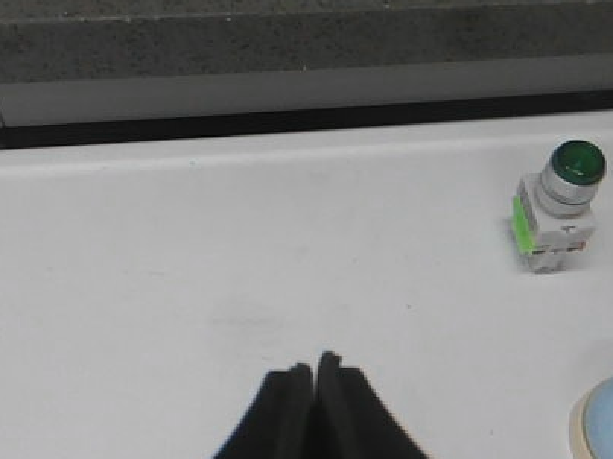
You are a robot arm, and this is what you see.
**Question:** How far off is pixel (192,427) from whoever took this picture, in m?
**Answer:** It's 0.349m away.

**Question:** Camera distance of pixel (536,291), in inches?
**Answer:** Looks like 15.9in.

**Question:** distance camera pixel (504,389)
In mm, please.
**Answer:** The camera is 371mm from pixel (504,389).

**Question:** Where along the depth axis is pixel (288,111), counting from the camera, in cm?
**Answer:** That's 45.7cm.

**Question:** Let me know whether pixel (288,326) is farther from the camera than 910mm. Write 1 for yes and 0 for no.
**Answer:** 0

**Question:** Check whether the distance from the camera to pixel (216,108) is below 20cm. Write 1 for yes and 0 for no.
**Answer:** 0

